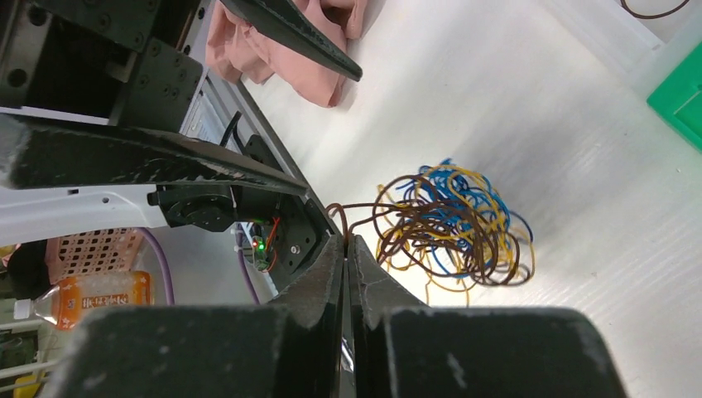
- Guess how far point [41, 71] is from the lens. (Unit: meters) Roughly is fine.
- 0.13 meters
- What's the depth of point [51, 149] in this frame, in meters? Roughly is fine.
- 0.11 meters
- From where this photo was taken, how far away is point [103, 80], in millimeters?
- 145 millimeters
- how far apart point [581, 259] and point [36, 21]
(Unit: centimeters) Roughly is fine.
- 30 centimeters
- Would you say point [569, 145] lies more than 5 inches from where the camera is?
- yes
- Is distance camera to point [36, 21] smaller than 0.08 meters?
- no
